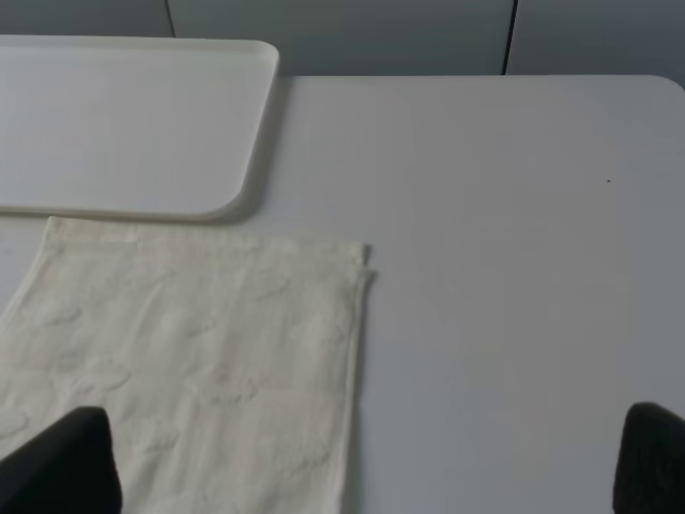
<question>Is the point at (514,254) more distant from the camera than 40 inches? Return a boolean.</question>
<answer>False</answer>
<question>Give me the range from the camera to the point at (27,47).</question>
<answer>27.4 inches.</answer>
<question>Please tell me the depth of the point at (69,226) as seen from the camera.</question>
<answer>20.4 inches.</answer>
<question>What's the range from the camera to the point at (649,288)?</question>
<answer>18.3 inches.</answer>
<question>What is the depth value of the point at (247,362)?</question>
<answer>16.8 inches.</answer>
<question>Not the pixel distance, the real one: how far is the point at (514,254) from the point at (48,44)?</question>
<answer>21.2 inches.</answer>
